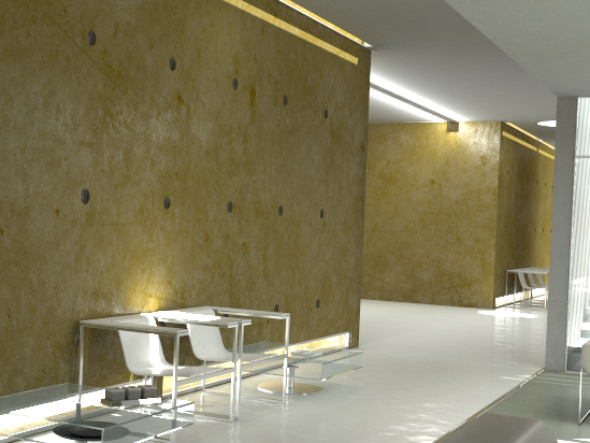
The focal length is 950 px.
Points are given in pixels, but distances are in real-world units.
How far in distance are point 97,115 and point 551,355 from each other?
5657mm

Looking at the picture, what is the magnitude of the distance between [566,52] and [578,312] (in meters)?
3.20

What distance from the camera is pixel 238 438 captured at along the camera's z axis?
230 inches

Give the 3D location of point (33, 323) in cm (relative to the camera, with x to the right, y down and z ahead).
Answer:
(-154, 60, 550)

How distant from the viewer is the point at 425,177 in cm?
1761

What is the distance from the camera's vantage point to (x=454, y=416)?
6.96 m

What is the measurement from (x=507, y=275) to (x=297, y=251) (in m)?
9.96

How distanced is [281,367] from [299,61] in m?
2.95

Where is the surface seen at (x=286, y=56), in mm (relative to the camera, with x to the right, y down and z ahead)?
(-82, -1492, 8669)

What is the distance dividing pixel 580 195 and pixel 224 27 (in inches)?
163

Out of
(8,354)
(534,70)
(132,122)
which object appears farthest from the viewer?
(534,70)

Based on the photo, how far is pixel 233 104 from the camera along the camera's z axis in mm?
7754

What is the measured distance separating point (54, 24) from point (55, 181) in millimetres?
934

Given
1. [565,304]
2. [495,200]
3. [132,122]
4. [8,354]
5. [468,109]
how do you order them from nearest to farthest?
[8,354] → [132,122] → [565,304] → [468,109] → [495,200]

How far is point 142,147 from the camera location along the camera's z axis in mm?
6517

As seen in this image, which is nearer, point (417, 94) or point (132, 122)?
point (132, 122)

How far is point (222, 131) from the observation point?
760 centimetres

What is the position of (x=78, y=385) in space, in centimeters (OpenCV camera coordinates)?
(-130, 99, 566)

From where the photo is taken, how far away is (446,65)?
455 inches

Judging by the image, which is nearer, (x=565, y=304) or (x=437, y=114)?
(x=565, y=304)

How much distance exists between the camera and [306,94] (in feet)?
30.0

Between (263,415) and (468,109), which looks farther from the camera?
(468,109)

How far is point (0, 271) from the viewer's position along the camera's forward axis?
5.22 m
